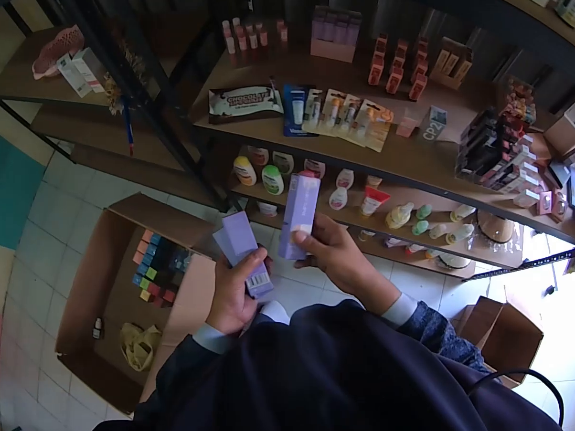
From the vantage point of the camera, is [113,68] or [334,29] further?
[334,29]

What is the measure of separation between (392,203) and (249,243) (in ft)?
2.184

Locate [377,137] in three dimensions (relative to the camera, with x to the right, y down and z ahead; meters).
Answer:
(0.187, -0.162, 0.575)

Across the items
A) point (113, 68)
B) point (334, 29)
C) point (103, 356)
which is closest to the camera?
point (113, 68)

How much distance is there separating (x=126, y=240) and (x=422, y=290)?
1318 millimetres

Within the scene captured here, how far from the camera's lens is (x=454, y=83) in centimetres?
58.9

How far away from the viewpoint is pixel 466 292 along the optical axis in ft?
4.194

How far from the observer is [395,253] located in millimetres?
1312

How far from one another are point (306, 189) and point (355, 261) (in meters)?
0.111

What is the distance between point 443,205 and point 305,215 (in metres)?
0.741

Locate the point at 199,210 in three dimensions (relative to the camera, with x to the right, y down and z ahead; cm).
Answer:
(-45.2, -2.6, 146.3)

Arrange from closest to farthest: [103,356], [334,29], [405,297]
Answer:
[405,297] → [334,29] → [103,356]

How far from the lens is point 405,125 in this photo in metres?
0.536

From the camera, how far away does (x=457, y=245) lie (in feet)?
3.047

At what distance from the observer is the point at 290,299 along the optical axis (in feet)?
4.316

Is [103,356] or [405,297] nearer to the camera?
[405,297]

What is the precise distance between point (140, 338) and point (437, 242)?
1066 millimetres

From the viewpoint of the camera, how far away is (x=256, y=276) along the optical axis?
1.256 feet

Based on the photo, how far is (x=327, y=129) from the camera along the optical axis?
1.905 ft

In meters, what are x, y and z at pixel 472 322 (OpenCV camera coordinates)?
(0.785, 0.464, 1.010)

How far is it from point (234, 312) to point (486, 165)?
52.0cm

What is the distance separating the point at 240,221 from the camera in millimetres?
385
